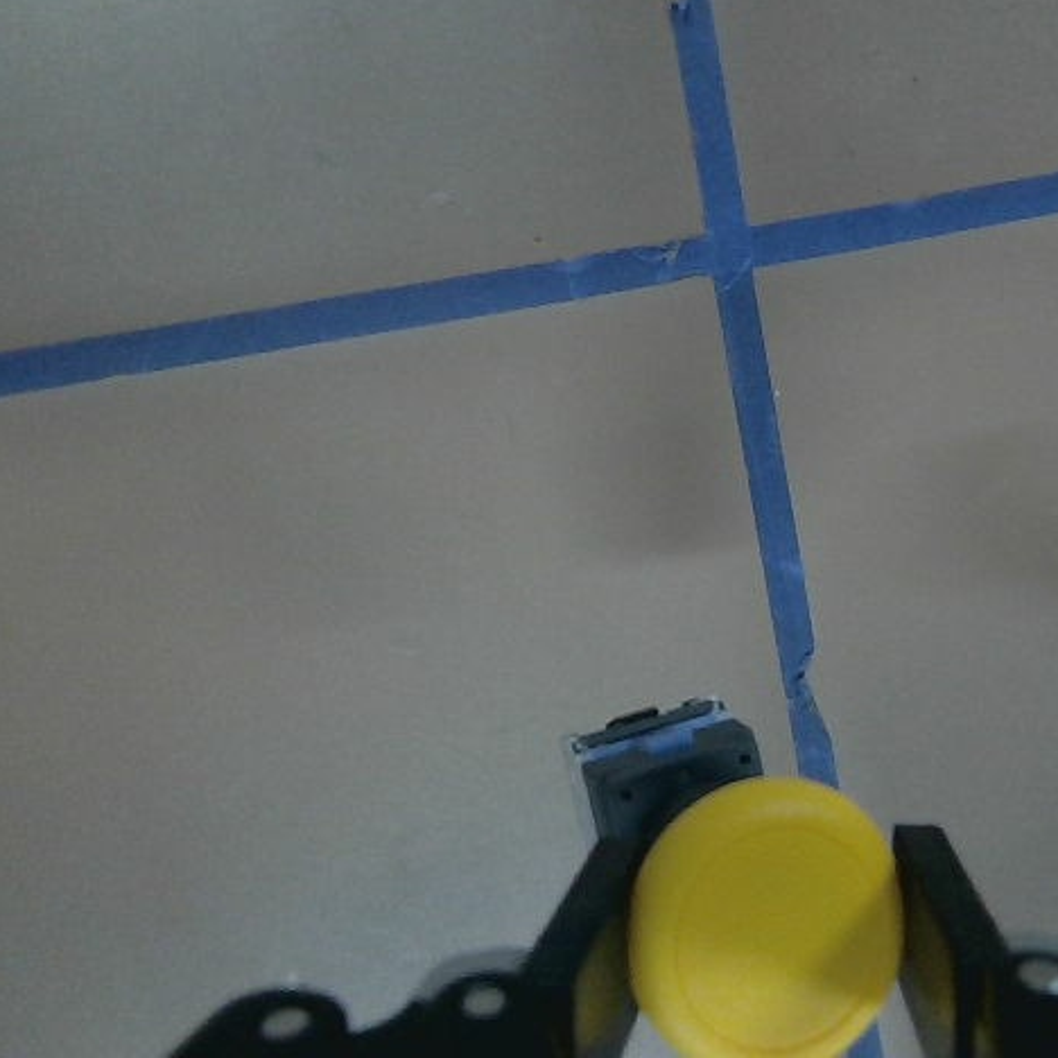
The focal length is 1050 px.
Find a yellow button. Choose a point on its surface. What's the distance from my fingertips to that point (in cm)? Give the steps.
Where the fingertips would meet: pixel (760, 894), depth ≈ 16.0 cm
Yellow button: pixel (765, 928), depth ≈ 13.9 cm
Ahead = object depth − fingertip depth = 13.9 − 16.0 = -2.1 cm
Right of the fingertips ≈ -0.1 cm
Down from the fingertips ≈ -0.3 cm
Distance = √(ahead² + right² + down²) = √((-2.1)² + (-0.1)² + (-0.3)²) = 2.1 cm
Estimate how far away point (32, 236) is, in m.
0.243
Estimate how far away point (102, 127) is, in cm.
24.1
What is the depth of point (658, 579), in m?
0.267
